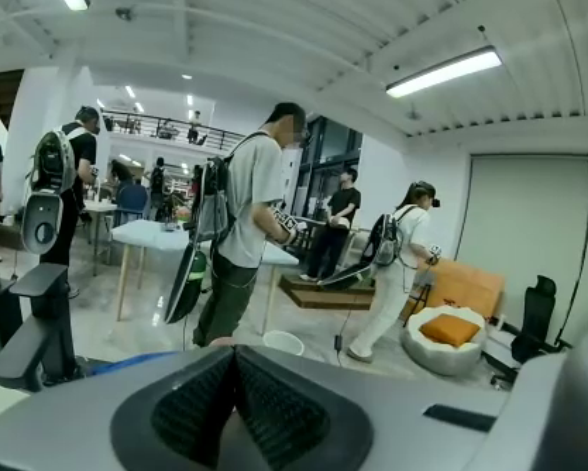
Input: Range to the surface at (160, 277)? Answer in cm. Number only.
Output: 232.3
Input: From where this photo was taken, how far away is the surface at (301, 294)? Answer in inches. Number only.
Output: 120.8
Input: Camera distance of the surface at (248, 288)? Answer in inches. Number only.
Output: 44.0
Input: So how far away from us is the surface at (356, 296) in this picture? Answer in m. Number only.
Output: 3.484
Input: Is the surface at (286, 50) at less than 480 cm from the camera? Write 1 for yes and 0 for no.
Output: 1
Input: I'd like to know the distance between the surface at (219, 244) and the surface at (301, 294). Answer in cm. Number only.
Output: 221.1
